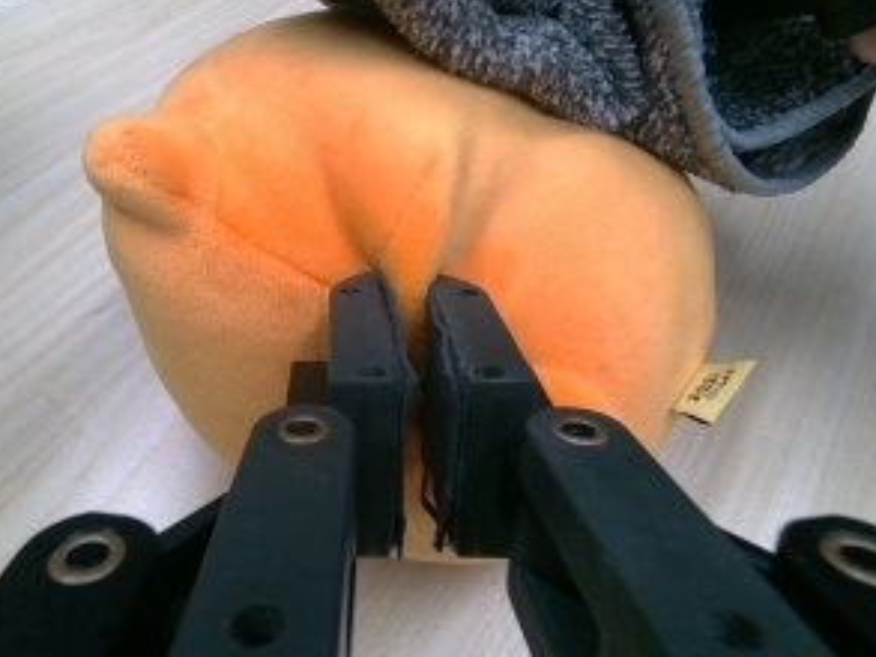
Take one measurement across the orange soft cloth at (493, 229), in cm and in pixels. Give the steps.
Real span ≈ 12.1 cm
Edges: (108, 240), (706, 223)
Apparent span = √((706 - 108)² + (240 - 223)²) = 598 px
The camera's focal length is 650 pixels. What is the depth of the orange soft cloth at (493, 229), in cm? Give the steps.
Depth = focal length × real span / apparent span = 650 × 12.1 / 598 = 13.2 cm
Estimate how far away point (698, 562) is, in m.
0.054
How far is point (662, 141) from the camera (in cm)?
14.4
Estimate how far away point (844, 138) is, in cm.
16.0
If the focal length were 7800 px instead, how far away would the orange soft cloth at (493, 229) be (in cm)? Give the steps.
Depth = focal length × real span / apparent span = 7800 × 12.1 / 598 = 157.8 cm
